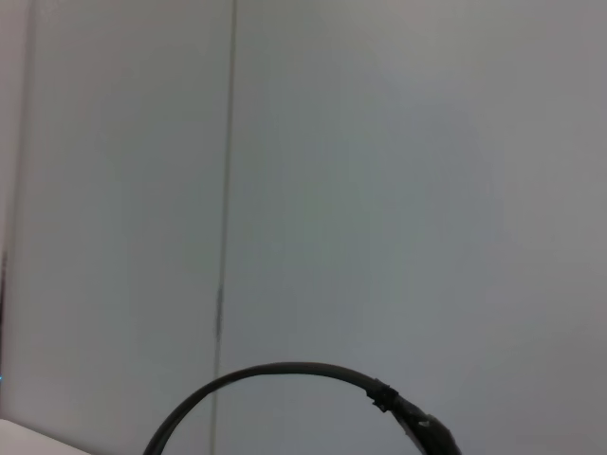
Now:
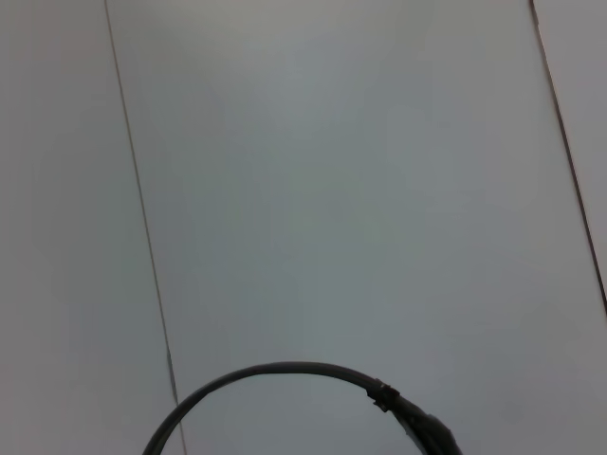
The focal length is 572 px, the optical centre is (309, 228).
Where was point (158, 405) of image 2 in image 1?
[202, 336]
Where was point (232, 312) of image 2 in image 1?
[299, 264]
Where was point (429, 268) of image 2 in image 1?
[522, 270]
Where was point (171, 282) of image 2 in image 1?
[244, 220]
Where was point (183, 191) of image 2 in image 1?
[279, 132]
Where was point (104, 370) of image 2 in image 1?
[157, 289]
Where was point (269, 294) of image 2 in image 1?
[342, 256]
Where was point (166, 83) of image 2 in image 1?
[289, 19]
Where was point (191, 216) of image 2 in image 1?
[281, 159]
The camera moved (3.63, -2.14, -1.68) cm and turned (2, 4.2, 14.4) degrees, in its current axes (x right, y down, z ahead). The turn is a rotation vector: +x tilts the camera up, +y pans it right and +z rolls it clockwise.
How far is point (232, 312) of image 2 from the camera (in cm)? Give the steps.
Match in image 1: (299, 264)
Lens distortion: small
With the camera's turn undone = (299, 264) rotated by (-2, -4.2, -14.4) degrees = (269, 291)
Shift in x = 269 − 232 = 37 px
Pixels from centre = 269 − 309 = -40 px
Depth = (focal length × move right − pixels from centre × move ahead) ÷ shift = (572 × 3.63 − (-40) × (-1.68)) ÷ 37 = (2076.36 − 67.2) ÷ 37 = 2009.16 ÷ 37 = 54.3 cm
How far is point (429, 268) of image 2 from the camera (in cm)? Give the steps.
Match in image 1: (522, 270)
Lens distortion: small
With the camera's turn undone = (522, 270) rotated by (-2, -4.2, -14.4) degrees = (482, 241)
Shift in x = 482 − 429 = 53 px
Pixels from centre = 482 − 309 = 173 px
Depth = (focal length × move right − pixels from centre × move ahead) ÷ shift = (572 × 3.63 − 173 × (-1.68)) ÷ 53 = (2076.36 − (-290.64)) ÷ 53 = 2367 ÷ 53 = 44.7 cm
